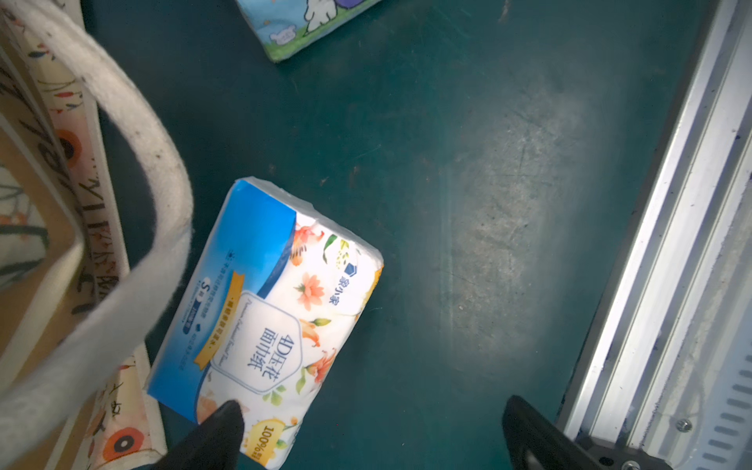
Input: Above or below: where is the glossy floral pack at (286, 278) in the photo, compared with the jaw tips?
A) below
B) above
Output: B
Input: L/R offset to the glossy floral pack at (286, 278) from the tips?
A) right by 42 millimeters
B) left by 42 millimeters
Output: B
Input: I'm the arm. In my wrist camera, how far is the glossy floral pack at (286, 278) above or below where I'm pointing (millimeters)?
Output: up by 17 millimeters
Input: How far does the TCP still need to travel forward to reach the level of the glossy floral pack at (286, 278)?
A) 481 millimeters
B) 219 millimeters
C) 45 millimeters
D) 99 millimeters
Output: C
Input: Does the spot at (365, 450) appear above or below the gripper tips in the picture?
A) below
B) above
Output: A
